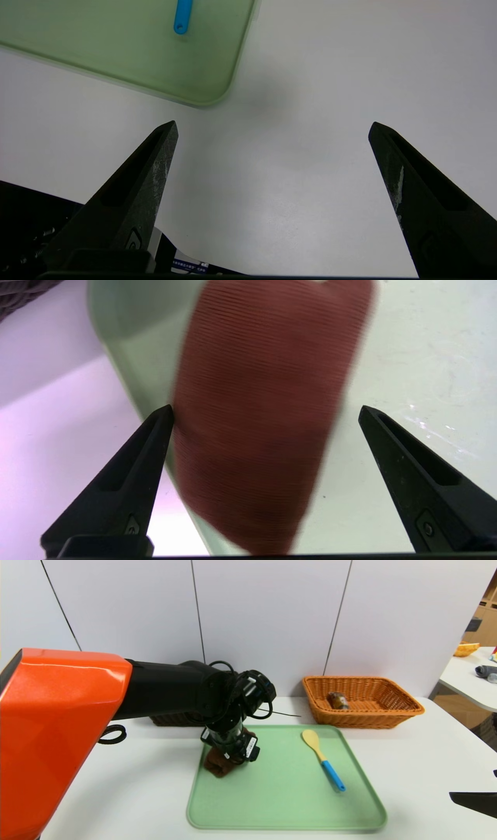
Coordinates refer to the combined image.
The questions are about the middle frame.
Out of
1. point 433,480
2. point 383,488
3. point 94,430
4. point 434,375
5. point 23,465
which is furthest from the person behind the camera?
point 23,465

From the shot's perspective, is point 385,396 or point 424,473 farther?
point 385,396

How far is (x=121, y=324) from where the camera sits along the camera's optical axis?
15.3 centimetres

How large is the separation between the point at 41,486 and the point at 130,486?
0.189m

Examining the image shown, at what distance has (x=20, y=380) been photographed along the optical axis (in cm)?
18.0

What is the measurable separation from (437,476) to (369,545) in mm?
110

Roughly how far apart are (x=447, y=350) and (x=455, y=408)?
0.032m

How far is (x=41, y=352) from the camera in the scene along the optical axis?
0.171 metres

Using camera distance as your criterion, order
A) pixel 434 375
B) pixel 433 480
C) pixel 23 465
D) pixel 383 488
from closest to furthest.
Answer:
1. pixel 433 480
2. pixel 434 375
3. pixel 383 488
4. pixel 23 465

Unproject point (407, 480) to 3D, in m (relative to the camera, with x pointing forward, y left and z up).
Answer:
(0.087, -0.056, -0.021)

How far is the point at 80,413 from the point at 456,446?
244mm

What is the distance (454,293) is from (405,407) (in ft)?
0.194

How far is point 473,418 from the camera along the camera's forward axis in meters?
0.136

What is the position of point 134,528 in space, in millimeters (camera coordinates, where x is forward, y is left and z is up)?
(78, 36, -34)

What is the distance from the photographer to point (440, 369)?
5.19 inches

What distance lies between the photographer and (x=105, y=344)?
16.1 cm

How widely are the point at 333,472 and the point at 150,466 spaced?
0.367 ft

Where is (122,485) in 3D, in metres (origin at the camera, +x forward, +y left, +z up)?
(0.077, 0.039, -0.020)

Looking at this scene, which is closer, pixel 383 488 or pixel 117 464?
pixel 117 464

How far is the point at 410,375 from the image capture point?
0.443 feet

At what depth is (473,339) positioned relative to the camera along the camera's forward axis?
0.126 metres

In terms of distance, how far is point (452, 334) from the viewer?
0.416ft

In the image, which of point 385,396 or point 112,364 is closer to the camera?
point 385,396
